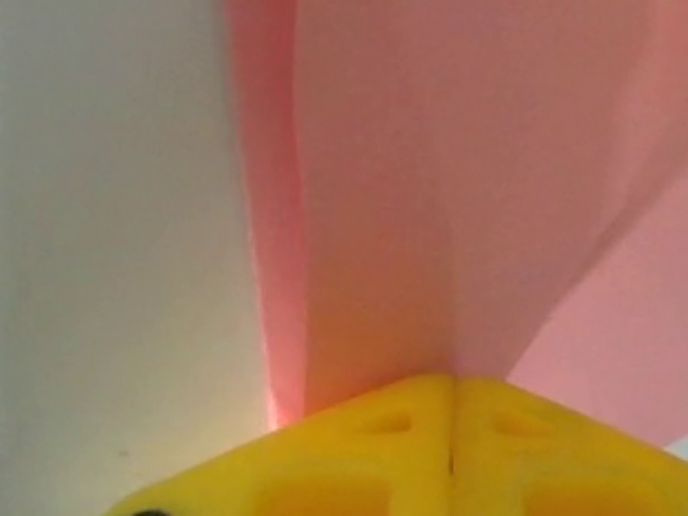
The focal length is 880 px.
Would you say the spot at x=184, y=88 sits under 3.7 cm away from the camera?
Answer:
no
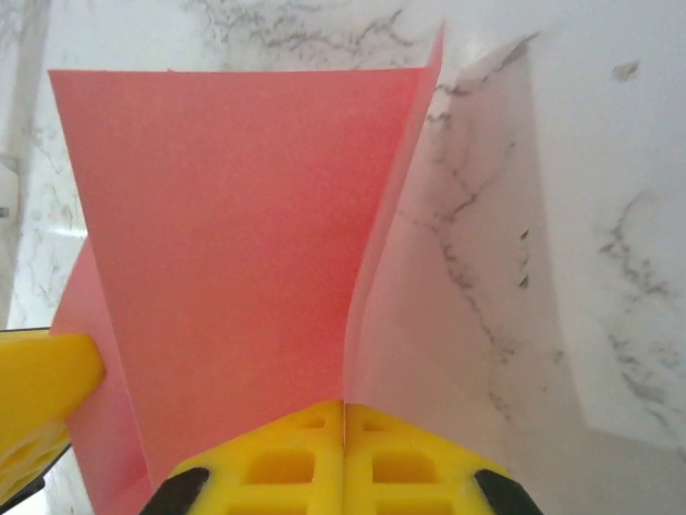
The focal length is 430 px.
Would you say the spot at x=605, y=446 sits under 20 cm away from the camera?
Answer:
yes
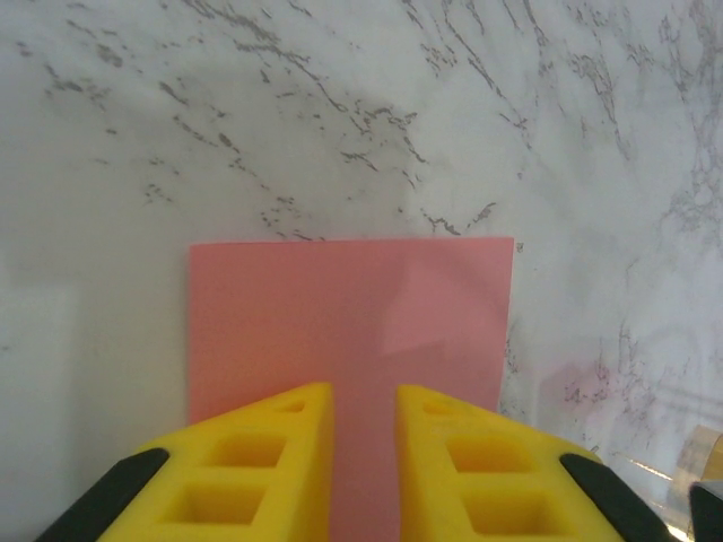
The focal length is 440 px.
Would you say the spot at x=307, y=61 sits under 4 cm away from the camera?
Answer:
no
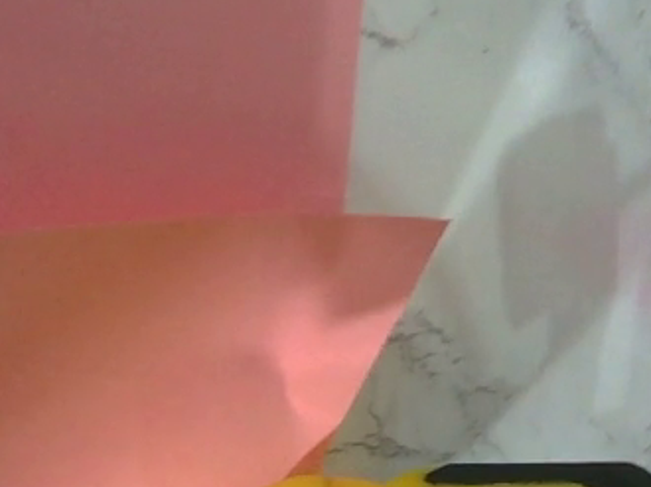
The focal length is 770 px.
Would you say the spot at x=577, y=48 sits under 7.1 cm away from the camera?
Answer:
no
